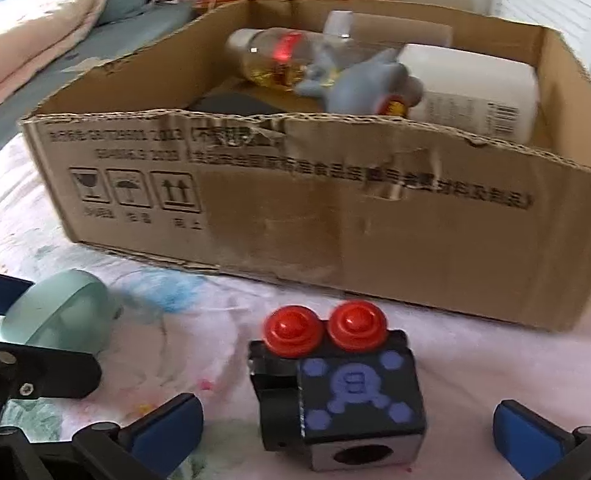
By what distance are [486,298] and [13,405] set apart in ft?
0.636

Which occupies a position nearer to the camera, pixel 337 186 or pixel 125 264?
pixel 337 186

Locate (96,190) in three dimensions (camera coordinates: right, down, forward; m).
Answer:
(-0.088, -0.024, 0.188)

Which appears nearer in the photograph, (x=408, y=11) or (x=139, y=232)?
(x=139, y=232)

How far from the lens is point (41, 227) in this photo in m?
0.244

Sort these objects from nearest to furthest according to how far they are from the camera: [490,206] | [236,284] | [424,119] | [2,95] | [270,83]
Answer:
[490,206], [236,284], [424,119], [270,83], [2,95]

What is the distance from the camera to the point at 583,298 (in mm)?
139

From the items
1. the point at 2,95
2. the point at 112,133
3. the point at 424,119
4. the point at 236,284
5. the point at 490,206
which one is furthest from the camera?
the point at 2,95

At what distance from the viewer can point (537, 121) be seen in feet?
0.863

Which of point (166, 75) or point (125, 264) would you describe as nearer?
point (125, 264)

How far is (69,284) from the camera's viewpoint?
0.170 metres

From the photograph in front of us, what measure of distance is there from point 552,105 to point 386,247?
181 mm

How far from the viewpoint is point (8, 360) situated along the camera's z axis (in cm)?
11.5

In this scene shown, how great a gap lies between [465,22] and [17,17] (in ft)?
3.375

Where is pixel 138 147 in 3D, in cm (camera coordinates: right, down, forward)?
(-6.0, -3.6, 16.3)

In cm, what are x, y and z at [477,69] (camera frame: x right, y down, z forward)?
(10.0, -10.0, 23.2)

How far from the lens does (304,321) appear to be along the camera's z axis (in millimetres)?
131

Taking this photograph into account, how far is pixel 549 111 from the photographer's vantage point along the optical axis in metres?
0.255

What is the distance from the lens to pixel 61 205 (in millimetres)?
205

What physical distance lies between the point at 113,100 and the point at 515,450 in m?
0.250

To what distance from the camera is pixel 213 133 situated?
0.492 feet

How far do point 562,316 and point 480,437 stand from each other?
0.186 feet

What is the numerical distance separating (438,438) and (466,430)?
0.033ft
